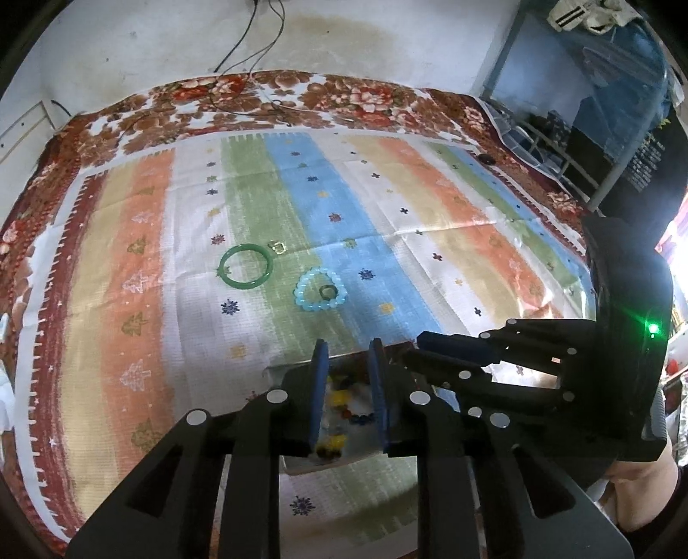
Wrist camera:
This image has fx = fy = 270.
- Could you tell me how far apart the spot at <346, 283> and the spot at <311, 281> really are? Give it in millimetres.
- 46 millimeters
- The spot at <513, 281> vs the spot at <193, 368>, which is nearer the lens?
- the spot at <193, 368>
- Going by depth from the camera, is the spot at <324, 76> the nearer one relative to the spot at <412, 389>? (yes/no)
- no
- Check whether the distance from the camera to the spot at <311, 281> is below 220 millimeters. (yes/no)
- no
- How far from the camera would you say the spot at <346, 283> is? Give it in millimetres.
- 356 millimeters
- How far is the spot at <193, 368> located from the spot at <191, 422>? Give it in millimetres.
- 215 millimeters
